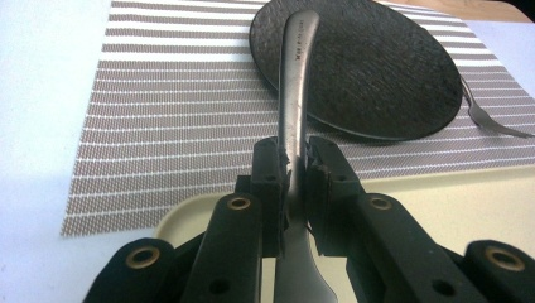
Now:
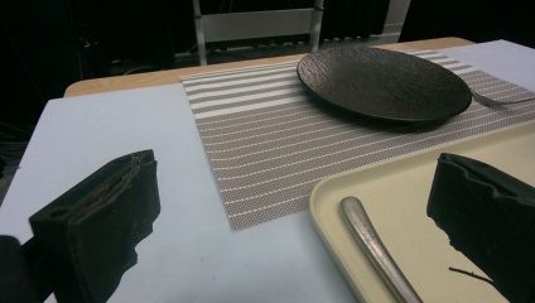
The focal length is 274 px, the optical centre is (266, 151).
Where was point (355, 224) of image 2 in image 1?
hidden
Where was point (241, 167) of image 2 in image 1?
[118, 147]
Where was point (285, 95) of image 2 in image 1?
[230, 49]
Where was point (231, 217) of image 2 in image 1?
[67, 218]
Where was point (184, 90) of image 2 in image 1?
[108, 11]
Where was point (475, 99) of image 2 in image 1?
[468, 111]
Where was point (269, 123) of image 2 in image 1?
[188, 87]
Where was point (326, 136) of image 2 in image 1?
[248, 124]
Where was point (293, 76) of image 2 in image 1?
[258, 20]
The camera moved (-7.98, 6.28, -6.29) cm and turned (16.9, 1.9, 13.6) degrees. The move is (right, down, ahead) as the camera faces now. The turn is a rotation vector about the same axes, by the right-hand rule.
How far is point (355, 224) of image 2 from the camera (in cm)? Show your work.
In image 1: hidden, so can't triangulate
Estimated depth ≈ 19.1 cm
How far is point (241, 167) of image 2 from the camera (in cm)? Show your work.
In image 1: (118, 147)
Lens distortion: small
Without the rotation = (118, 147) rotated by (-16.9, -1.9, -13.6) degrees = (110, 270)
Shift in x = 110 - 241 = -131 px
Pixels from centre = 110 - 266 = -156 px
Depth = (focal length * move right - pixels from centre * move ahead) / shift = (274 * (-7.98) - (-156) * (-6.29)) / (-131) = (-2186.52 - 981.24) / (-131) = -3167.76 / (-131) = 24.2 cm
